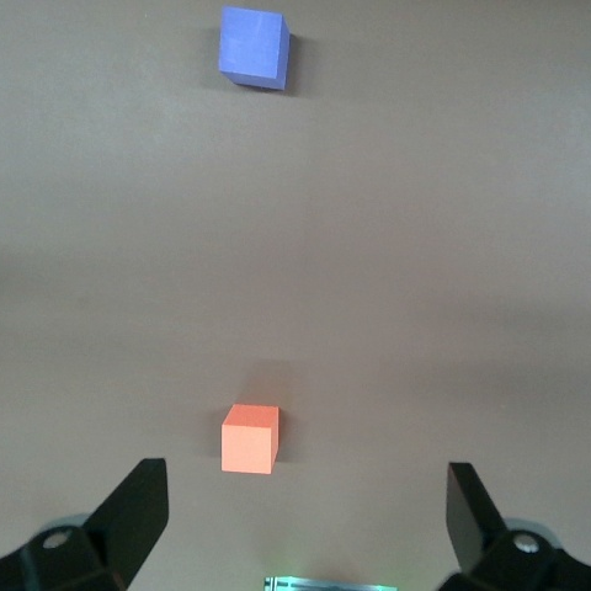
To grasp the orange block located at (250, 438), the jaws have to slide left.
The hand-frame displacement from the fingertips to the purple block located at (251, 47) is 8 cm left, 27 cm up and 34 cm forward.
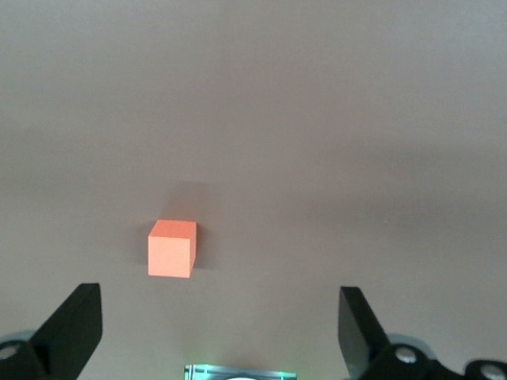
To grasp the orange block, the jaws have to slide left.
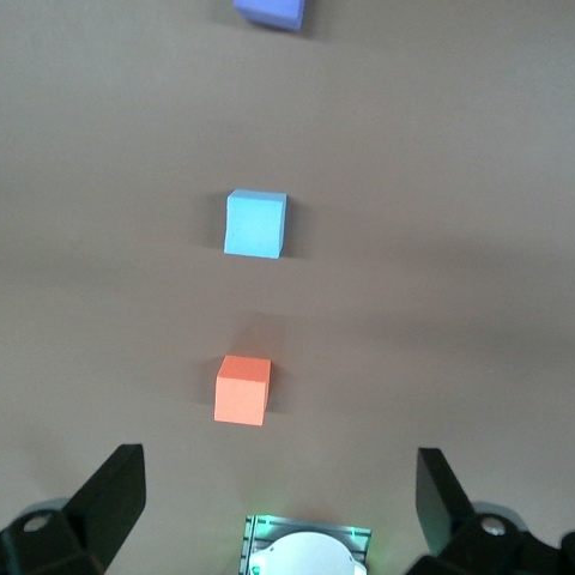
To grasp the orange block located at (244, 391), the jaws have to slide left.
